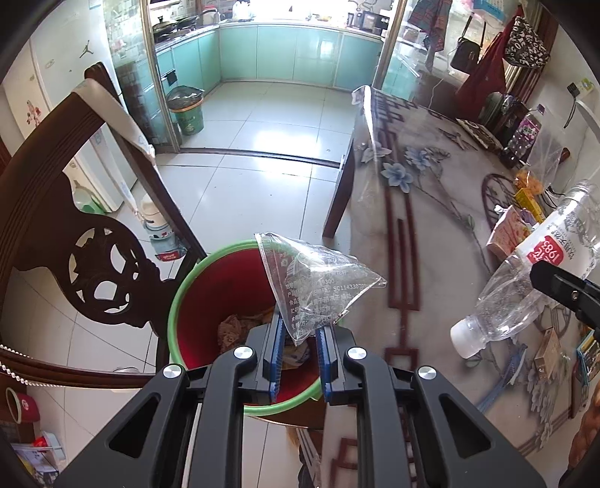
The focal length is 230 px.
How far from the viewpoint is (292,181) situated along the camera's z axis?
4.286ft

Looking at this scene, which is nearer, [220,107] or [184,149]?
[184,149]

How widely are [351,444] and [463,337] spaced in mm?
146

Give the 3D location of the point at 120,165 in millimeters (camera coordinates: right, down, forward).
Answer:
(-1123, -543, 1036)

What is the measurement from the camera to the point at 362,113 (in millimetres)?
445

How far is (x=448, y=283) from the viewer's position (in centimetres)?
25.0

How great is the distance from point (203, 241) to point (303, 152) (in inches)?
34.29

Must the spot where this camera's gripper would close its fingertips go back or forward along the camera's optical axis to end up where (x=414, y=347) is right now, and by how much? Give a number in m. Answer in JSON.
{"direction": "forward", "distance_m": 0.081}

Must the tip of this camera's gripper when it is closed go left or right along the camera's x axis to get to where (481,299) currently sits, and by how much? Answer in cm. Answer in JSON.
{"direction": "right", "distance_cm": 14.2}

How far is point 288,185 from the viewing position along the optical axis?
1.290 metres

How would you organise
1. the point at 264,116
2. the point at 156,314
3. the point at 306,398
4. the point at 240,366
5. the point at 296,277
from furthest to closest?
1. the point at 264,116
2. the point at 156,314
3. the point at 306,398
4. the point at 296,277
5. the point at 240,366

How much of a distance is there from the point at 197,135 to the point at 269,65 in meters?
1.243

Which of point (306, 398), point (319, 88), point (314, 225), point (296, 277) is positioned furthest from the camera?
point (319, 88)

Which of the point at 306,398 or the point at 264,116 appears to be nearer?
the point at 306,398

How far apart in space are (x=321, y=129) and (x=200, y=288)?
1.663 meters

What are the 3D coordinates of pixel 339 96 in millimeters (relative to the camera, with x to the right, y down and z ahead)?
(398, -1624, 1975)

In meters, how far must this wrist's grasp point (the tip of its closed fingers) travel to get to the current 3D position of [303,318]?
0.031

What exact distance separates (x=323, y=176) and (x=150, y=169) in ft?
3.783

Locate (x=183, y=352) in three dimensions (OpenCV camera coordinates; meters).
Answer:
(-0.162, 0.138, 0.269)

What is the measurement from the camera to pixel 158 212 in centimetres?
41.3

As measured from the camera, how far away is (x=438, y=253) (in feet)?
0.884

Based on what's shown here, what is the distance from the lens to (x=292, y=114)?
1692 mm

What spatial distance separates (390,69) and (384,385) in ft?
4.064

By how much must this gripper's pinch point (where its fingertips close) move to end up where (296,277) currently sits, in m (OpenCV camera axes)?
(-0.002, -0.023, -0.019)

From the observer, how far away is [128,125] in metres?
0.237

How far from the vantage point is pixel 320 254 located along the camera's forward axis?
12.6cm

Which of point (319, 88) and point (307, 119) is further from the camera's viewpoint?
point (319, 88)
